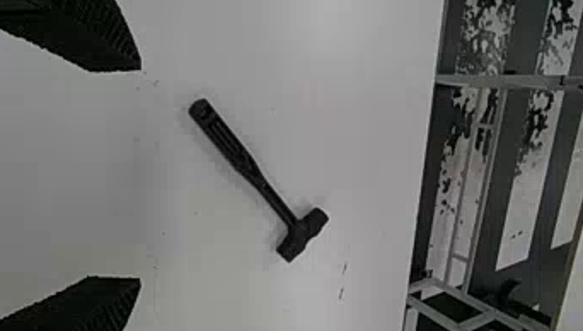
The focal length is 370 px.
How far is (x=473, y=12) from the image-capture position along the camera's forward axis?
1.709 meters

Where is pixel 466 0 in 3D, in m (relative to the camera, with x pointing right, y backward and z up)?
(0.769, -1.667, 0.726)

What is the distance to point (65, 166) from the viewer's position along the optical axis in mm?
293

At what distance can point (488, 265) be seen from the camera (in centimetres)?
228.9

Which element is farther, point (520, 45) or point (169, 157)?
point (520, 45)

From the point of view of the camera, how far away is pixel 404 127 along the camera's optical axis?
1.661 feet

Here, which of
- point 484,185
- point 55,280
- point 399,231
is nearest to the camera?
point 55,280

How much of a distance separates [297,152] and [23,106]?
258mm

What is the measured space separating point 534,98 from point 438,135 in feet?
2.783

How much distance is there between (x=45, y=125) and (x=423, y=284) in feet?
6.076

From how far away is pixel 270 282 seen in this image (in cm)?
43.4

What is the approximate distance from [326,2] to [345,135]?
0.492 feet

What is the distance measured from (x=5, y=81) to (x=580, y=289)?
1.337m

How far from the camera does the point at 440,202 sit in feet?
6.172

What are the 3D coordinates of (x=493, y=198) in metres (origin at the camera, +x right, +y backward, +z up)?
(1.159, -2.158, -0.192)

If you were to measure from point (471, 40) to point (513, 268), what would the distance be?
1.619 m

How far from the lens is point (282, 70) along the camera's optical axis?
1.267 ft

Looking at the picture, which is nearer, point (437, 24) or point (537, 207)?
point (437, 24)

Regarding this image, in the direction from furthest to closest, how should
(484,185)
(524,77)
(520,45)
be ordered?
1. (520,45)
2. (484,185)
3. (524,77)

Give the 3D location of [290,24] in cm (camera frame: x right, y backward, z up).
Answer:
(-0.1, -38.1, 14.4)

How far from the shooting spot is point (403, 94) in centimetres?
49.1

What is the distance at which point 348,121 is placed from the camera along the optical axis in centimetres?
45.0

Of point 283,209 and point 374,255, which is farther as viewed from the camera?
point 374,255
